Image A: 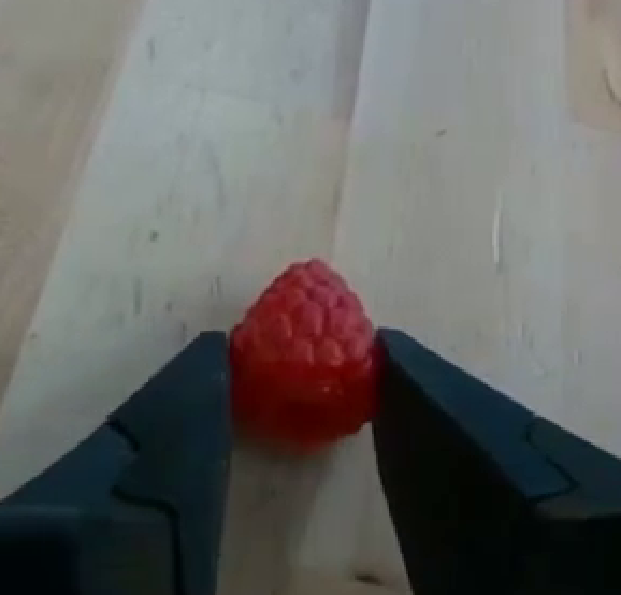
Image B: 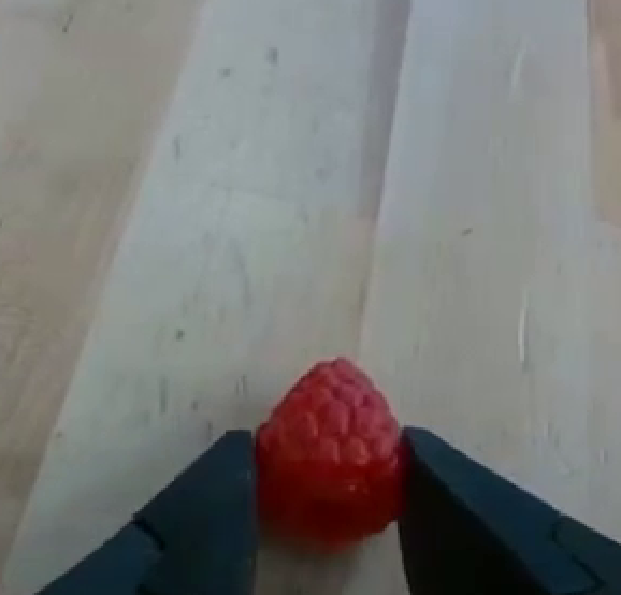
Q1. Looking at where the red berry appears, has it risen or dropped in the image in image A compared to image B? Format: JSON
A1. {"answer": "risen"}

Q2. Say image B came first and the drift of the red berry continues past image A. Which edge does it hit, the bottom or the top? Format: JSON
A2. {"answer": "the top"}

